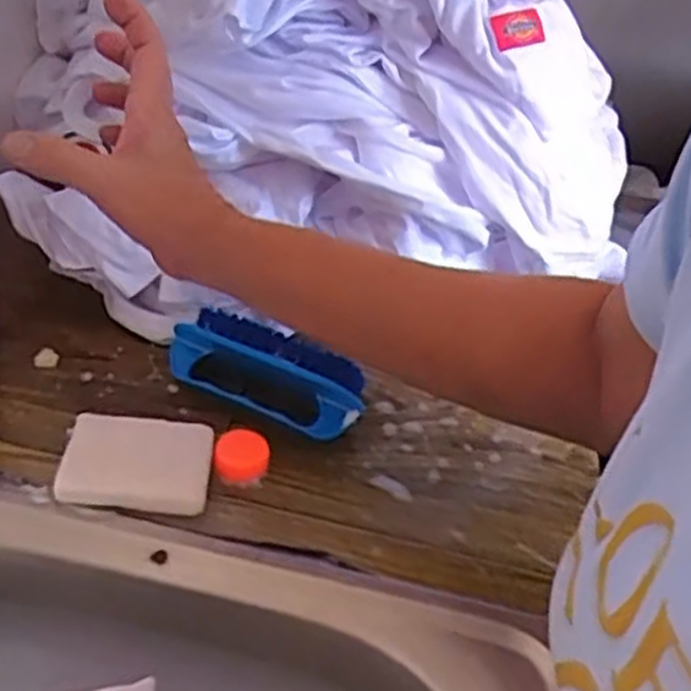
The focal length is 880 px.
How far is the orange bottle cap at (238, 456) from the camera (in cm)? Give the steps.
Opposite edges: (213, 456), (270, 456)
True size across the line of sight ≈ 3.3 cm
Apparent size = 270 - 213 = 57 px
Depth = focal length × true size / apparent size = 880 × 3.3 / 57 = 50.9 cm
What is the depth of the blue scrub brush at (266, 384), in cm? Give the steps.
Opposite edges: (174, 333), (363, 413)
True size across the line of sight ≈ 12.8 cm
Apparent size = √((363 - 174)² + (413 - 333)²) = 205 px
Depth = focal length × true size / apparent size = 880 × 12.8 / 205 = 54.9 cm
